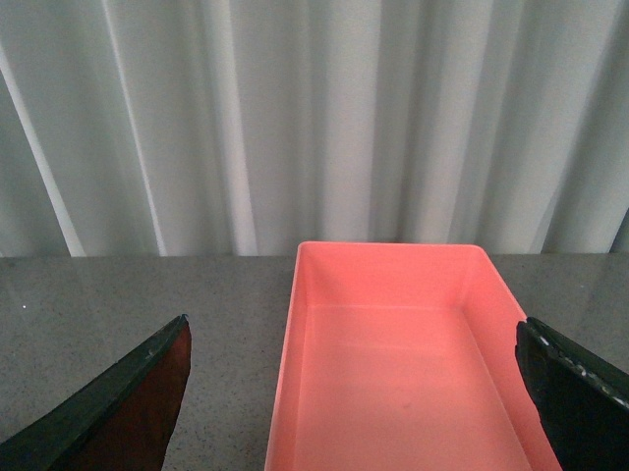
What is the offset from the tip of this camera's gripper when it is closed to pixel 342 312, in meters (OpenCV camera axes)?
(0.031, 0.078, 0.443)

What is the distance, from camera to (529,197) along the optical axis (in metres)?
0.642

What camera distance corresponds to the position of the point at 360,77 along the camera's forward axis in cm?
54.0

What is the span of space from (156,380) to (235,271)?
0.567 meters

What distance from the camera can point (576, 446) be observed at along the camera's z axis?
8.0 centimetres

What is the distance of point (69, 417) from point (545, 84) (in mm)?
674

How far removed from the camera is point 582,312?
0.545 meters

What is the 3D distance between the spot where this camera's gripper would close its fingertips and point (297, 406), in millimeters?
339

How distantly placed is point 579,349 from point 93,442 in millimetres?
96

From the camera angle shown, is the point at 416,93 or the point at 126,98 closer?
the point at 126,98

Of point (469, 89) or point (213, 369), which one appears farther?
point (469, 89)

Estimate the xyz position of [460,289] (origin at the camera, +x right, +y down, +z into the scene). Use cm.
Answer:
(20.0, 6.8, 53.4)

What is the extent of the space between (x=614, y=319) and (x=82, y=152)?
82.0 cm

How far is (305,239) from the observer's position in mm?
710

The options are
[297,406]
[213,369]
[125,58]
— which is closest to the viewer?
[297,406]

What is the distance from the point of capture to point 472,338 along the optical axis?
499mm

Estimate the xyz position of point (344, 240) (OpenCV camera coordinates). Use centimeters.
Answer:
(5.2, 0.1, 68.2)

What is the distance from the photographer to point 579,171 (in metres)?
0.633

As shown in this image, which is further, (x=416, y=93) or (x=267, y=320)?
(x=416, y=93)

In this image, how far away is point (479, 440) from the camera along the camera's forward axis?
37.9 centimetres

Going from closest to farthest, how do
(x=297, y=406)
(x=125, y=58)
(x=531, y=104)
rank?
1. (x=297, y=406)
2. (x=125, y=58)
3. (x=531, y=104)

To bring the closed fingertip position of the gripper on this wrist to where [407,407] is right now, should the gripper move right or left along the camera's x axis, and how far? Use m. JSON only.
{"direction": "right", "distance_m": 0.090}

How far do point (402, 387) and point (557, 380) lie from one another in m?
0.379

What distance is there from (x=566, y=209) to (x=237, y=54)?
0.594 meters

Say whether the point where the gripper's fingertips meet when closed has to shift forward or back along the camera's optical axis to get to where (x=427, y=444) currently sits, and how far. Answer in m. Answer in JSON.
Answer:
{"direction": "forward", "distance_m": 0.277}

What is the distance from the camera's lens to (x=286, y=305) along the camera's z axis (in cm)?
56.4

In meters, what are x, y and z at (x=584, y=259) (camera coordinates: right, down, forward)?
(0.458, 0.033, 0.659)
